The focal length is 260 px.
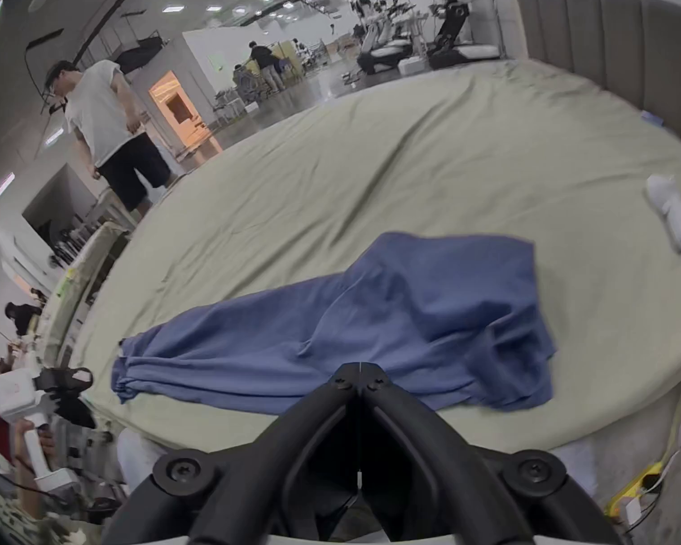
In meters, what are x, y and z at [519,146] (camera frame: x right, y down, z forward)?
(0.290, -0.205, 0.314)

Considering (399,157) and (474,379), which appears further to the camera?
(399,157)

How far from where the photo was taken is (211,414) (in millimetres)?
243

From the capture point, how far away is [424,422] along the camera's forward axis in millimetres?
66

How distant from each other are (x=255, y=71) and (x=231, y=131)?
7.677 feet

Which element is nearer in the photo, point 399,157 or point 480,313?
point 480,313

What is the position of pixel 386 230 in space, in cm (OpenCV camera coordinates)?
(5.7, -5.2, 31.1)

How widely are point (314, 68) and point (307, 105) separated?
3.930 m

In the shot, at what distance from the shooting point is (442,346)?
184 millimetres

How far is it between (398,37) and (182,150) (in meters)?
6.706

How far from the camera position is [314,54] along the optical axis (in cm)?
521.3

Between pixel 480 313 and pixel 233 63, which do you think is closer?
pixel 480 313

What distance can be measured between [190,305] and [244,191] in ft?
1.045

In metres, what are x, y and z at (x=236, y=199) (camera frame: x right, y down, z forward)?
(-0.256, -0.175, 0.575)

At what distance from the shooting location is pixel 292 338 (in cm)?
25.5

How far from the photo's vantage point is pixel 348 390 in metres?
0.087

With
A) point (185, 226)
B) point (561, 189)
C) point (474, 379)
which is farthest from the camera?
point (185, 226)

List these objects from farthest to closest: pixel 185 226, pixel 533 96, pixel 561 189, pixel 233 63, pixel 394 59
pixel 233 63 → pixel 394 59 → pixel 185 226 → pixel 533 96 → pixel 561 189

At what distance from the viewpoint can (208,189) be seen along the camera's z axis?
0.756 m

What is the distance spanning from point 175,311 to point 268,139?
69.9 cm

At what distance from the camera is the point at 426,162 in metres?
0.373

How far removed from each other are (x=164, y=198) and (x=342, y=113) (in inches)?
38.43

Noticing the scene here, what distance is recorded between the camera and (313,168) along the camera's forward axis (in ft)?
1.664
